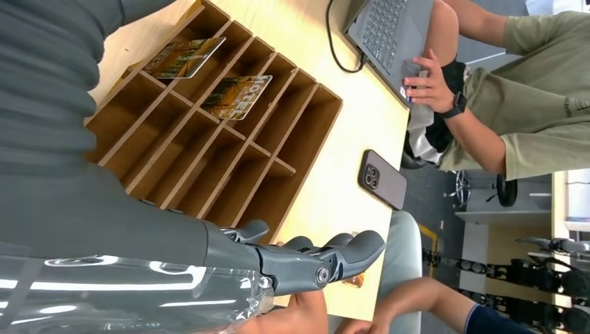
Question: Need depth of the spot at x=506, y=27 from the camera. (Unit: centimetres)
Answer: 89.9 centimetres

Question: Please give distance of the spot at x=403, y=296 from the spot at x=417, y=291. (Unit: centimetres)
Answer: 4.7 centimetres

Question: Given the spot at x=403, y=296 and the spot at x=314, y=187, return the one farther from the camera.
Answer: The spot at x=403, y=296

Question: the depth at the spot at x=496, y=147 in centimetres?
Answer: 77.6 centimetres

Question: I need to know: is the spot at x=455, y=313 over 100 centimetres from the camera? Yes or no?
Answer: No

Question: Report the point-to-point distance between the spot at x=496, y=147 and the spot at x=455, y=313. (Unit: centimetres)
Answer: 45.5 centimetres

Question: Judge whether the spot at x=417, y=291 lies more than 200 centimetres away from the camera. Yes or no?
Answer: No

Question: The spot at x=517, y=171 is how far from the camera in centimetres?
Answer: 78.7 centimetres

